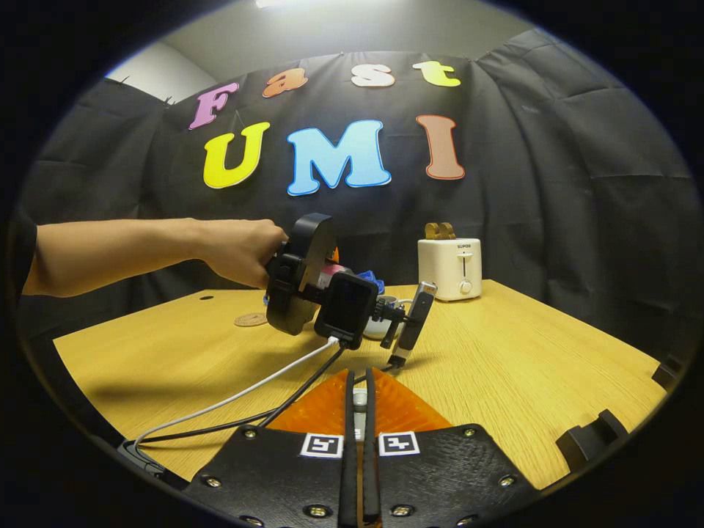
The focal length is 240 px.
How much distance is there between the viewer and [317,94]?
714 millimetres

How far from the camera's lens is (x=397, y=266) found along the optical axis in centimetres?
76.7

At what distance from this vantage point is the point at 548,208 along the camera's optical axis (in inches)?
21.78

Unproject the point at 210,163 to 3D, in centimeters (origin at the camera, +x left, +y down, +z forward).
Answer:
(57.5, -46.4, 74.6)

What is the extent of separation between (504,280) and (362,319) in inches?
28.01

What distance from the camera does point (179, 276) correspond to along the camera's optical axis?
76.6 cm

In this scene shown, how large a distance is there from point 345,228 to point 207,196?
572mm

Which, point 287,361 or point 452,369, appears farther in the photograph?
point 287,361

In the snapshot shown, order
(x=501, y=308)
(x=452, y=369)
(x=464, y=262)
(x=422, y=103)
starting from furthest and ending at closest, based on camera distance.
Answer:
(x=422, y=103), (x=464, y=262), (x=501, y=308), (x=452, y=369)

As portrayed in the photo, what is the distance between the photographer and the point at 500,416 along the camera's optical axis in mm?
137

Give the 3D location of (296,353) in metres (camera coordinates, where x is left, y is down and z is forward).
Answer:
(0.088, 0.160, 0.337)

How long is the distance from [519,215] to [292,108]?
97.0cm

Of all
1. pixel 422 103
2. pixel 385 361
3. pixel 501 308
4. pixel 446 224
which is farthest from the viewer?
pixel 422 103

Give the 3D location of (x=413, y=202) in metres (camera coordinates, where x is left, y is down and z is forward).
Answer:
(-0.201, -0.233, 0.732)

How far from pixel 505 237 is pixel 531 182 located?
258 mm

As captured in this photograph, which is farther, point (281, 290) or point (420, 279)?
point (420, 279)

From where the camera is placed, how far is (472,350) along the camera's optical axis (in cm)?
28.2

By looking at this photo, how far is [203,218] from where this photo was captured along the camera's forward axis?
77.1 centimetres

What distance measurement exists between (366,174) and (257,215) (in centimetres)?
41.2

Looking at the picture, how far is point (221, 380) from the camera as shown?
0.25 metres

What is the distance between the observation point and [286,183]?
75.1 centimetres

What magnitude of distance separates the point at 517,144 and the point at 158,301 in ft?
5.30
